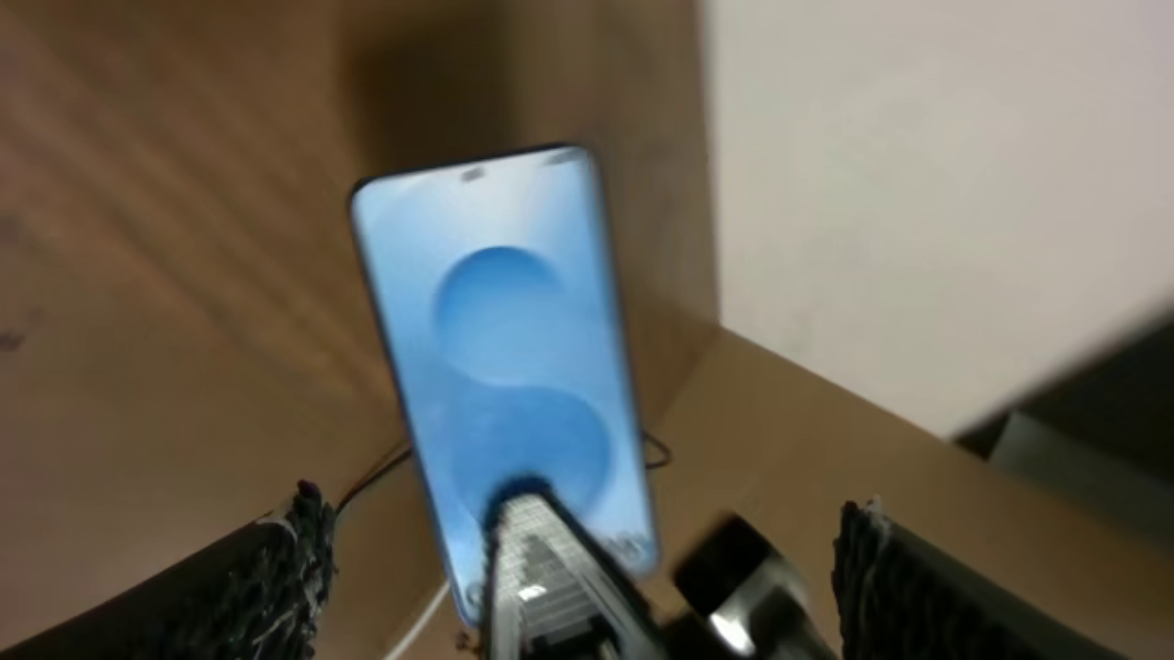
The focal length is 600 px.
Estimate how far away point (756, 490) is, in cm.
84.0
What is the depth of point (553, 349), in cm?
19.7
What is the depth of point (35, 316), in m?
0.178
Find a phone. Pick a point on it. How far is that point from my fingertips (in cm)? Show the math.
Where the fingertips would meet: at (585, 542), depth ≈ 9.5 cm
Phone: at (479, 231), depth ≈ 18.1 cm
Forward = object depth - fingertip depth = 18.1 - 9.5 = 8.6 cm
Right of the fingertips ≈ -3.3 cm
Down from the fingertips ≈ -6.4 cm
Total distance = sqrt(forward^2 + right^2 + down^2) = sqrt(8.6^2 + (-3.3)^2 + (-6.4)^2) = 11.2 cm
